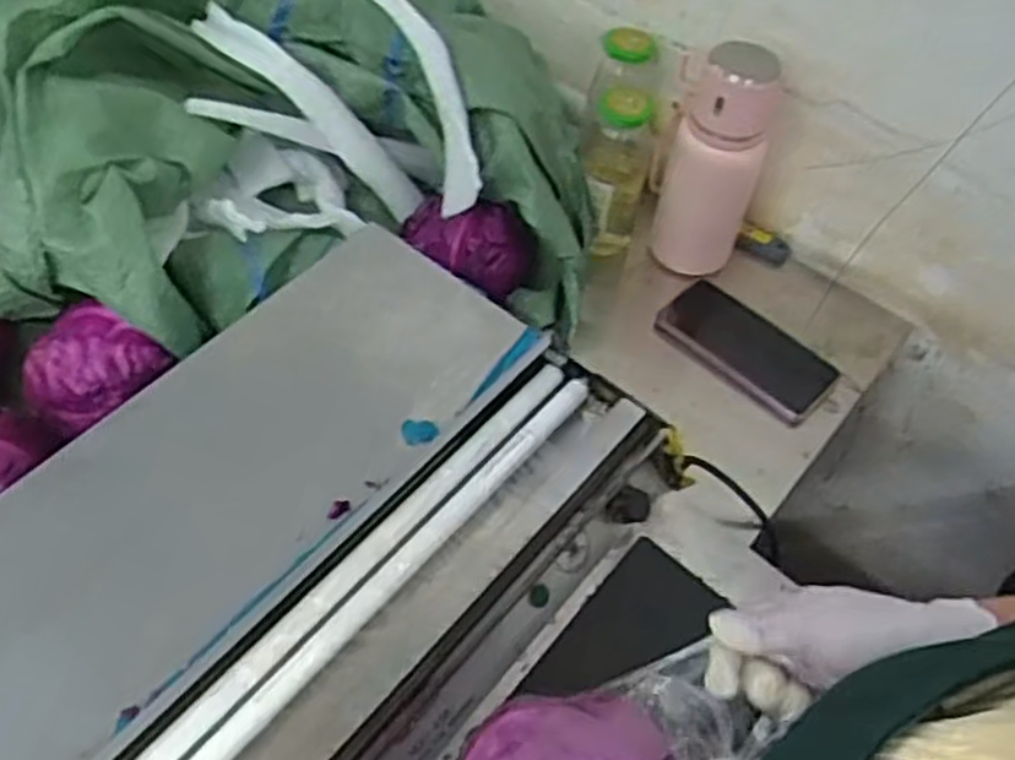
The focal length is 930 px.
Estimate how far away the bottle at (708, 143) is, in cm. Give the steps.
Opposite edges: (750, 42), (682, 275)
Real size parallel to the image plane ≈ 22.1 cm
Size in the image = √((750 − 682)² + (275 − 42)²) = 243 px
Depth = focal length × real size ÷ size in the image = 930 × 22.1 ÷ 243 = 84.6 cm
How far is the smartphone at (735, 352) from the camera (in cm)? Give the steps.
Opposite edges: (672, 299), (820, 401)
Real size parallel to the image plane ≈ 16.4 cm
Size in the image = √((820 − 672)² + (401 − 299)²) = 180 px
Depth = focal length × real size ÷ size in the image = 930 × 16.4 ÷ 180 = 84.7 cm
